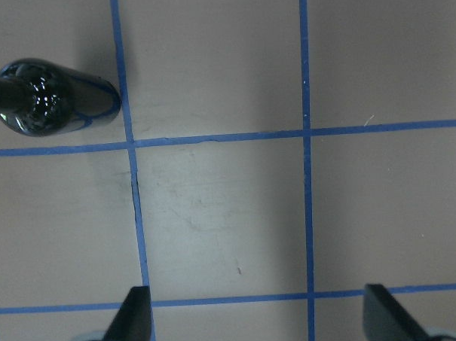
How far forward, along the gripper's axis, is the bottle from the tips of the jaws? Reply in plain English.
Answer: The approach-axis offset between the TCP and the bottle is 6 inches.
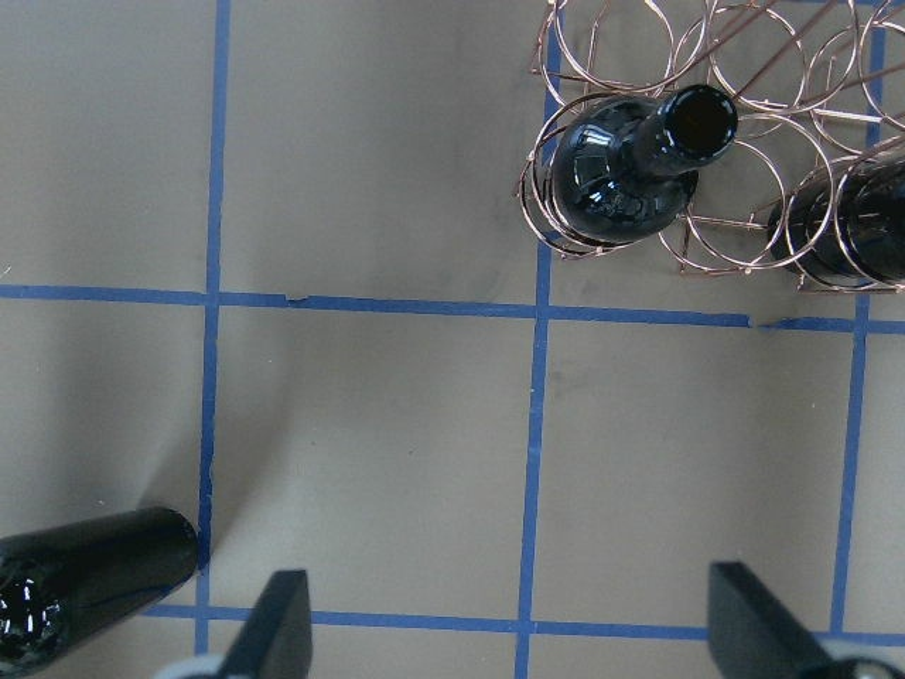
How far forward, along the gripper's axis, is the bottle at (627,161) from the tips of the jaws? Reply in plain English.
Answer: The approach-axis offset between the TCP and the bottle at (627,161) is 6 inches.
